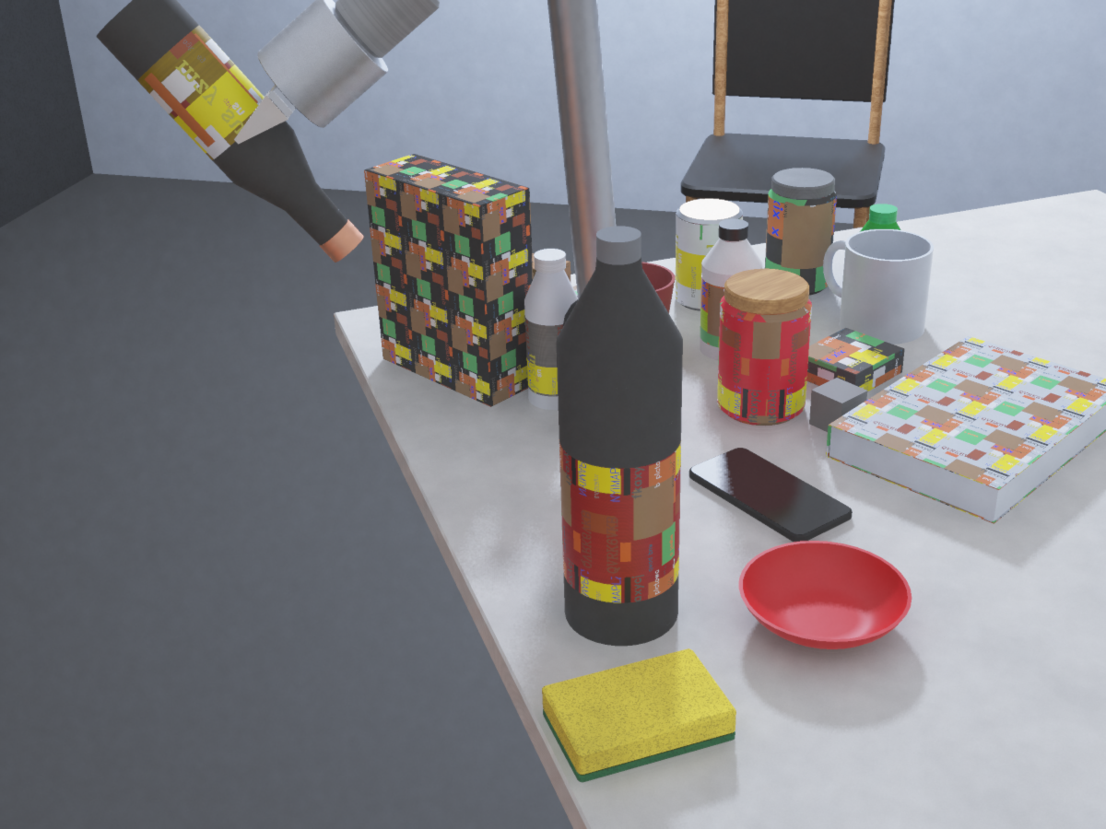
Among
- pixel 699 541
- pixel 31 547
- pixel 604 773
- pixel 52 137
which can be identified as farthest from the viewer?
pixel 52 137

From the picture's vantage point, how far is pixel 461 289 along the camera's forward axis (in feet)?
4.321

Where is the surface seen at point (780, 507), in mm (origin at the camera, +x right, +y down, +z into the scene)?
(194, 80, 1162)

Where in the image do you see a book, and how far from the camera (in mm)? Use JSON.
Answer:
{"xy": [973, 426], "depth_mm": 1222}

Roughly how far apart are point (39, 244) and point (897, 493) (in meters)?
3.563

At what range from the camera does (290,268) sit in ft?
12.909

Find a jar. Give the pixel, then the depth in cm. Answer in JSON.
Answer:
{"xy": [764, 346], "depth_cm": 125.9}

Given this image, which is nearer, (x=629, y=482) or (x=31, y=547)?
(x=629, y=482)

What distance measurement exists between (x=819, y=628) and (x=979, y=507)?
22.3cm

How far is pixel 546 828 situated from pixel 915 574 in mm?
1078

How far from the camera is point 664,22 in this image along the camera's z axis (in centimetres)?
397.9

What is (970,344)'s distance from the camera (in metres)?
1.368

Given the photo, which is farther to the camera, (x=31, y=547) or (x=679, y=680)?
(x=31, y=547)

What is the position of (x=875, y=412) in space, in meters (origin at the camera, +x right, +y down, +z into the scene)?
(0.296, -0.002, 1.251)

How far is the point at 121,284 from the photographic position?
12.696 feet

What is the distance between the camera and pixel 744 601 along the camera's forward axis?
1.015 metres

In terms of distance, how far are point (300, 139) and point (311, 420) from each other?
166.0 centimetres

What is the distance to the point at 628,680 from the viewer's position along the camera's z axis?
0.944 meters

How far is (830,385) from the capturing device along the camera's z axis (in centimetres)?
129.5
